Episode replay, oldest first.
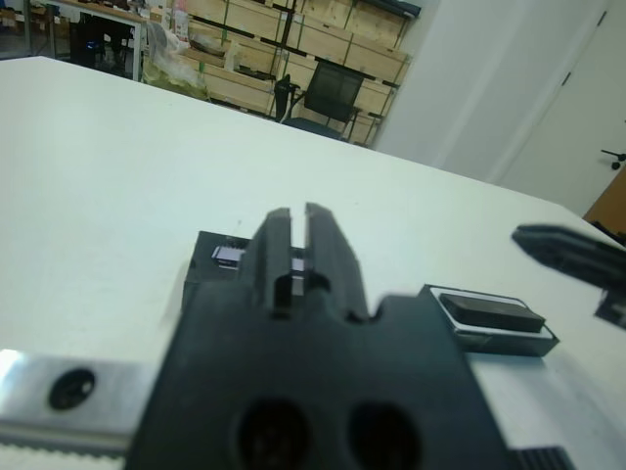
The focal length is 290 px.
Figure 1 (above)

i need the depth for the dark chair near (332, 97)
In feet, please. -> 8.2
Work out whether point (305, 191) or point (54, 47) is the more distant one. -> point (54, 47)
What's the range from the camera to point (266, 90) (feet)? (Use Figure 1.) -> 9.0
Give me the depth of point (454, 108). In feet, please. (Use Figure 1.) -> 8.6
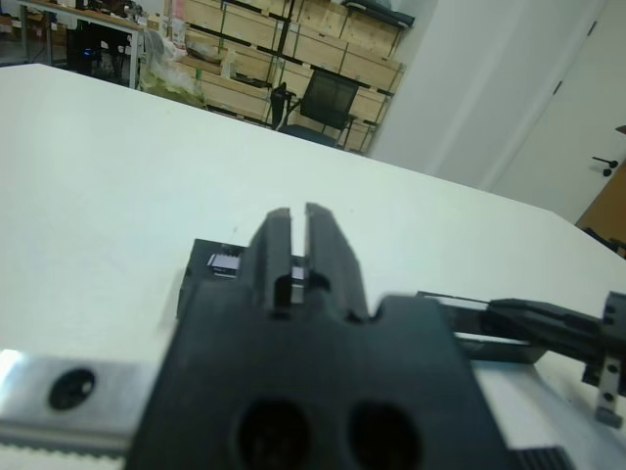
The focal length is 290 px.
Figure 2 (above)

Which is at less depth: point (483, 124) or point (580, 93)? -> point (580, 93)
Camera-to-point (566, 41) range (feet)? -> 7.3
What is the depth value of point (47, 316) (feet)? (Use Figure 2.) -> 0.5
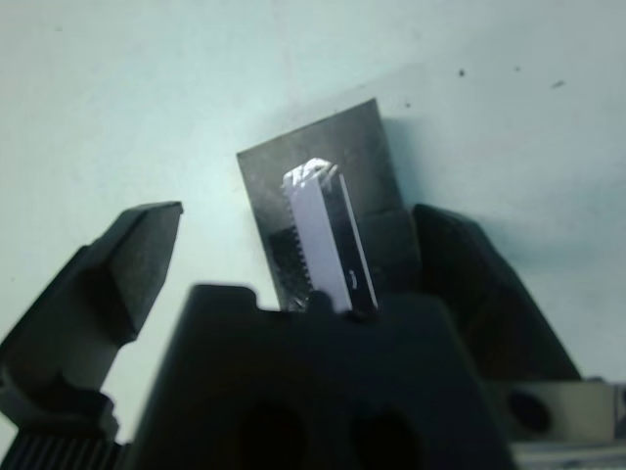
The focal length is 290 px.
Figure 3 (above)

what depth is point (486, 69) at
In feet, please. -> 0.3
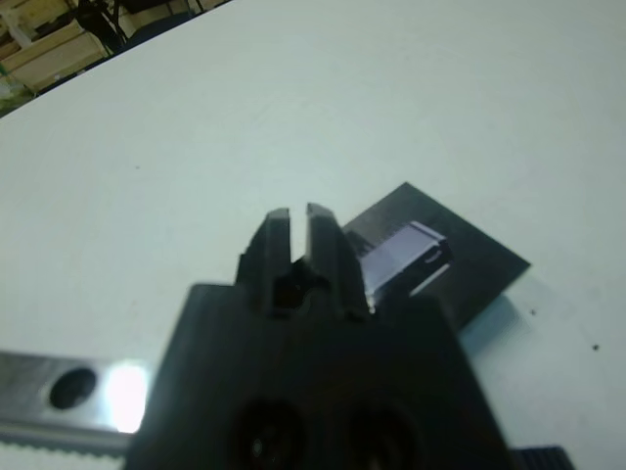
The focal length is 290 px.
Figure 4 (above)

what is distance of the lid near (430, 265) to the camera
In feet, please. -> 0.3
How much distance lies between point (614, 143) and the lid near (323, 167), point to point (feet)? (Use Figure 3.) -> 0.3
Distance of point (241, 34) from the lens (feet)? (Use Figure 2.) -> 9.1
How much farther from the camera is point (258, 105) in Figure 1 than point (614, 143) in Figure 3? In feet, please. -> 8.9
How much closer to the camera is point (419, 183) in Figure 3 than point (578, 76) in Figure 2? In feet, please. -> 6.7
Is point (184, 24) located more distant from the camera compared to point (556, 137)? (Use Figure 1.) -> Yes
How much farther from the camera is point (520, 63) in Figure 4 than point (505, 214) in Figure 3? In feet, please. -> 0.2
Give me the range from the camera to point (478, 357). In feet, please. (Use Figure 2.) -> 0.8
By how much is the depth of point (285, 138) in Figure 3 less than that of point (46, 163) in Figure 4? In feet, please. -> 0.4
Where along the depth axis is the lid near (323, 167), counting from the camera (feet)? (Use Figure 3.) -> 0.3
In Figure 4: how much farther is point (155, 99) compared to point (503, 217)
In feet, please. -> 0.4
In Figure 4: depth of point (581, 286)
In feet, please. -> 0.3
